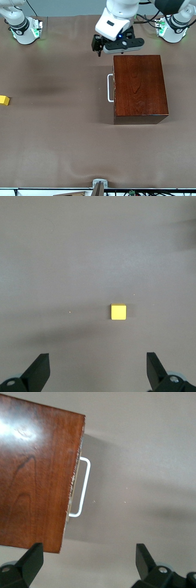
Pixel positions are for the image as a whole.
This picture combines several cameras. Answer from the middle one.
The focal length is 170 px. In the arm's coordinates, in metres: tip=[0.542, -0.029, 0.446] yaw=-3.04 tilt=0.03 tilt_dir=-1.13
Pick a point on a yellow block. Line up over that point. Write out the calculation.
Yellow block: pixel (118, 311)
Spot straight below the gripper: (106, 301)
Gap right in the picture: about 0.043 m
Gap up in the picture: about -0.033 m
Picture right, in the arm's axes = (cos(yaw), sin(yaw)) = (cos(-3.04), sin(-3.04)) = (-0.995, -0.101)
Picture up, in the arm's axes = (-sin(yaw), cos(yaw)) = (0.101, -0.995)
Move = gap right * picture right + gap up * picture up = 0.043 * (-0.995, -0.101) + (-0.033) * (0.101, -0.995) = (-0.046, 0.028) m
Target = tip + move = (0.542, -0.029) + (-0.046, 0.028) = (0.496, -0.001) m
Length of the move = sqrt((-0.046)^2 + 0.028^2) = 0.054 m
Already lined up (within 0.02 m)? 0.054 >= 0.02, so no
